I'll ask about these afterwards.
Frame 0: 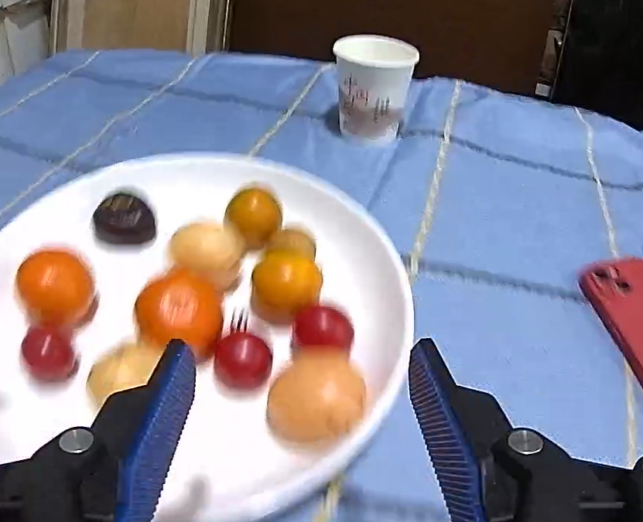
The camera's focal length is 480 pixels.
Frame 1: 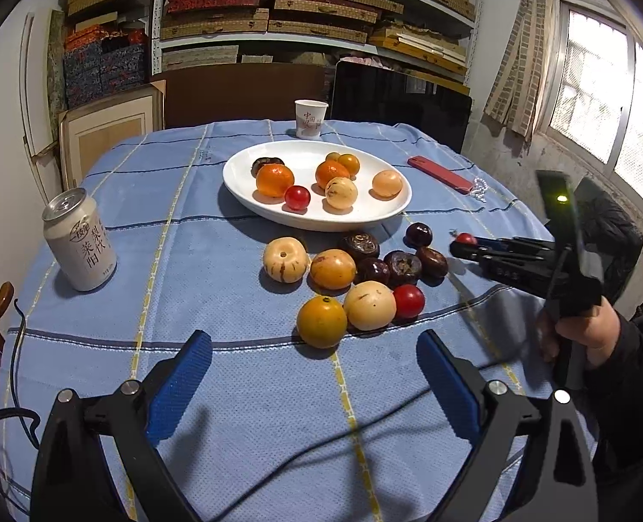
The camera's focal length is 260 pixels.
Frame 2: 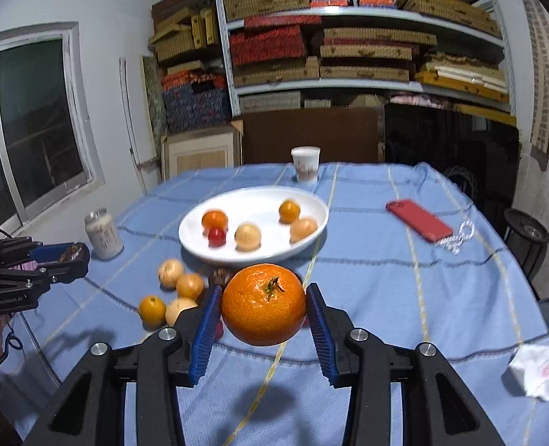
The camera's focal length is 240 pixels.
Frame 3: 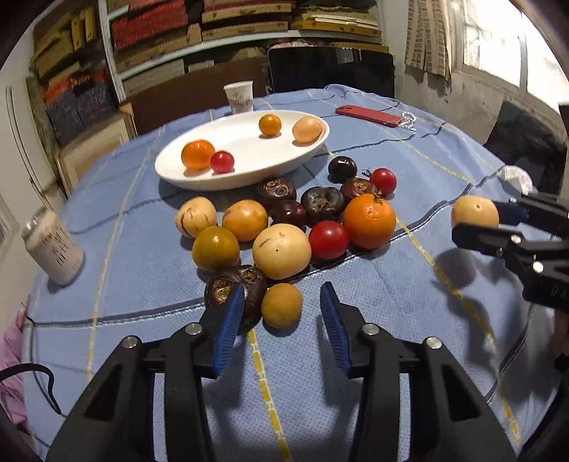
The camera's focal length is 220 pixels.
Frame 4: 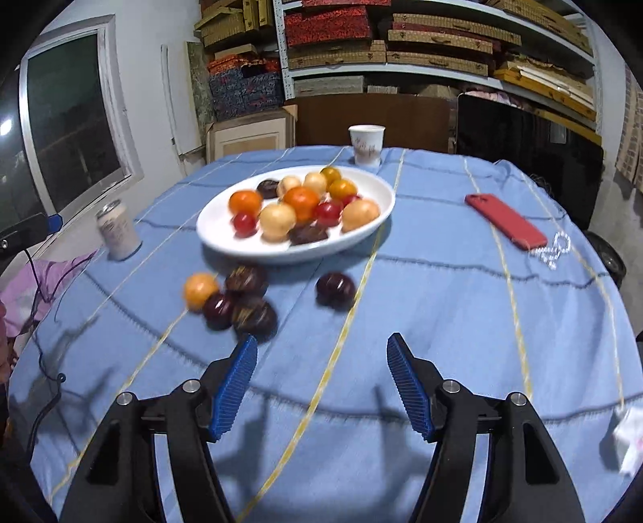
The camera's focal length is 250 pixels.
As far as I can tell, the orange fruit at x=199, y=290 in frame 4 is 21 cm from the camera.
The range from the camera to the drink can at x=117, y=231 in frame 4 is 29 cm.
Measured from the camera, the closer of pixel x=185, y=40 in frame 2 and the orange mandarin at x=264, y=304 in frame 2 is the orange mandarin at x=264, y=304 in frame 2.
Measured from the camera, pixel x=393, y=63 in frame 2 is 103 cm away.
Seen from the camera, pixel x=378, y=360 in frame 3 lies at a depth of 6 cm.
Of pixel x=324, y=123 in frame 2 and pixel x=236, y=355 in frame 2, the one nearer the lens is pixel x=236, y=355 in frame 2.
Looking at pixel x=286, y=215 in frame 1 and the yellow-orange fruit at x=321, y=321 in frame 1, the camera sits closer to the yellow-orange fruit at x=321, y=321 in frame 1.
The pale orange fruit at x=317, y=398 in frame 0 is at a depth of 19 cm.
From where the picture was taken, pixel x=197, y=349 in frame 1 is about 9 cm away.
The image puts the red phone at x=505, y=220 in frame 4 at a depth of 28 cm.
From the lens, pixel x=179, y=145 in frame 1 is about 46 cm away.
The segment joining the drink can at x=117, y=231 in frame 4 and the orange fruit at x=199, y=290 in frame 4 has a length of 24 cm.
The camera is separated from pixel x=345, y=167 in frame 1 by 34 cm.
